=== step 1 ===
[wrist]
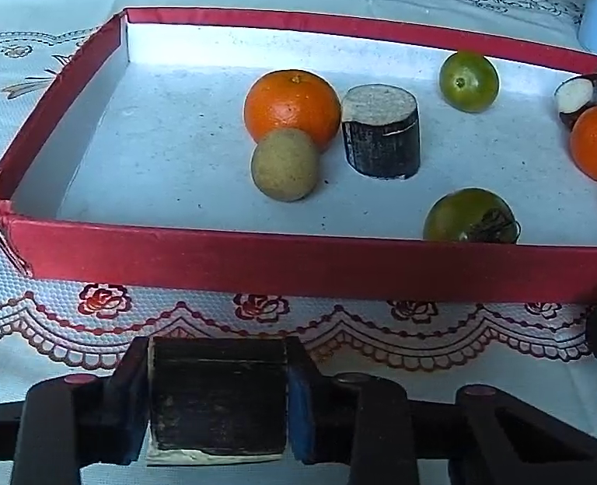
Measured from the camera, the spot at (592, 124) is 26.8 cm away.
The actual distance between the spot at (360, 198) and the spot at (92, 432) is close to 17.1 cm.
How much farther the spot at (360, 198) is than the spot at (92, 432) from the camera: 15.2 cm.
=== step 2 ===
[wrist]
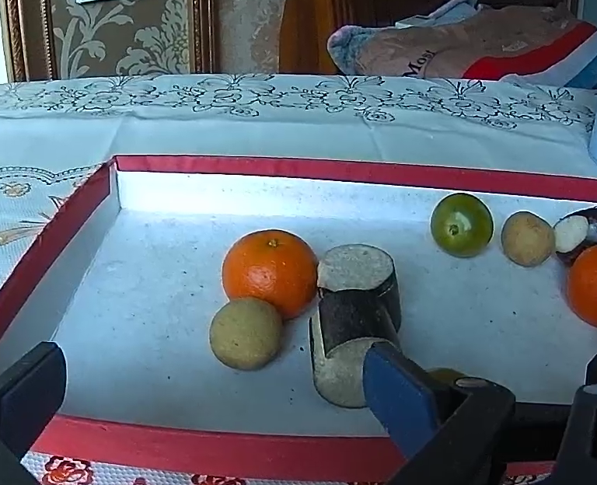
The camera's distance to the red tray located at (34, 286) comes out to 23.5 cm.
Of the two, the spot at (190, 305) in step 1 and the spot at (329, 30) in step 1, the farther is the spot at (329, 30) in step 1.
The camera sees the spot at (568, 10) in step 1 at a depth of 55.3 cm.
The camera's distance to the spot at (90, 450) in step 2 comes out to 17.7 cm.
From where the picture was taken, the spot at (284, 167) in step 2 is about 33.2 cm away.
